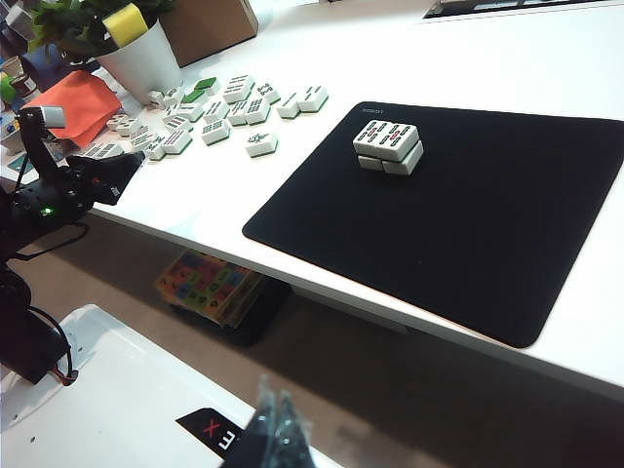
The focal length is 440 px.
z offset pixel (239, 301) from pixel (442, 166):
795 mm
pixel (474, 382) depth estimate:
1091 mm
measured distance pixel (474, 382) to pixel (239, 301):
674 mm
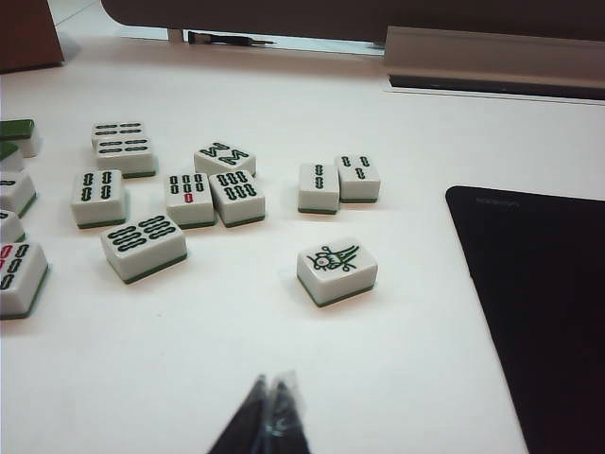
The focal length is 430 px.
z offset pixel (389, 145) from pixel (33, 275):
199 mm
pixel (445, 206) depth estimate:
368 mm
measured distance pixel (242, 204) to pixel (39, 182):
177 mm
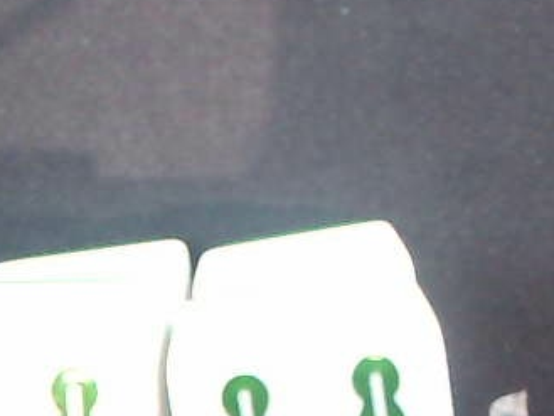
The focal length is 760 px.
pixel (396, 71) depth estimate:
126 mm
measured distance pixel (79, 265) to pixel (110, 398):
37 mm
